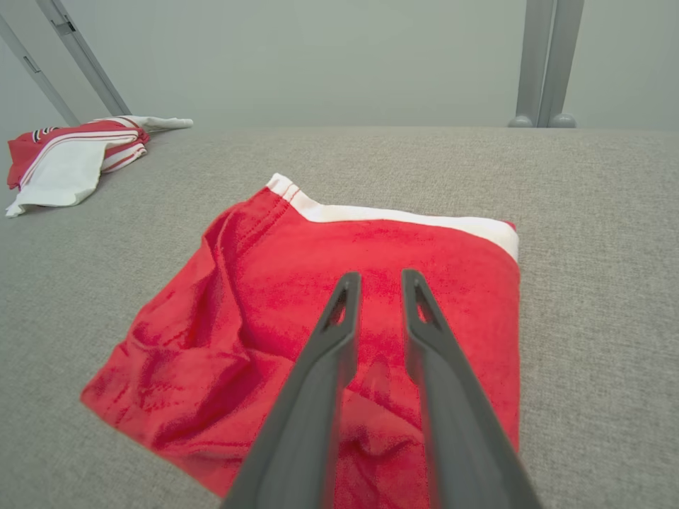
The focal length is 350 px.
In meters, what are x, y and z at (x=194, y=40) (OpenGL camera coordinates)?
(-0.297, 0.439, -0.723)

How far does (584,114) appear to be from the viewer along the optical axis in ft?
1.72

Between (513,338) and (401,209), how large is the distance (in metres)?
0.13

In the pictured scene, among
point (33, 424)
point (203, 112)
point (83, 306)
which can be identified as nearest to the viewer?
point (33, 424)

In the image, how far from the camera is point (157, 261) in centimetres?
27.0

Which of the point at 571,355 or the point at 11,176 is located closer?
the point at 571,355

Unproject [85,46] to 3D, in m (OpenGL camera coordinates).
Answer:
(-0.612, 0.502, -0.853)

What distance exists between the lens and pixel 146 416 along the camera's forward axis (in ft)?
0.39

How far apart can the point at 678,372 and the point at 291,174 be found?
0.956 ft

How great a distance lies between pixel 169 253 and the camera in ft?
0.90

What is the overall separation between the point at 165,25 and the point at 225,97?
171mm

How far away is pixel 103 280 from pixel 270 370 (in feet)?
0.68

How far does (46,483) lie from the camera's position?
0.584 feet

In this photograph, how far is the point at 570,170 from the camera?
242 mm

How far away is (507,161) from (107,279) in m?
0.32

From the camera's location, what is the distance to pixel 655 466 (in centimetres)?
11.5

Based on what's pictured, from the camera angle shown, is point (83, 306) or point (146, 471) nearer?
point (146, 471)

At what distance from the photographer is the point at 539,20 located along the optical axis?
0.46 m

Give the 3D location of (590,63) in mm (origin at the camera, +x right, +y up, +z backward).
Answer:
(370, 283, -475)

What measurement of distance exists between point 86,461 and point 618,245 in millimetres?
305

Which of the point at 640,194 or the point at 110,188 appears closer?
the point at 640,194

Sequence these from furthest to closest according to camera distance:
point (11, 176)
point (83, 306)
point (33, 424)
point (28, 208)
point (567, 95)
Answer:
point (567, 95)
point (11, 176)
point (28, 208)
point (83, 306)
point (33, 424)

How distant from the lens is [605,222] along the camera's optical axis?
197 mm
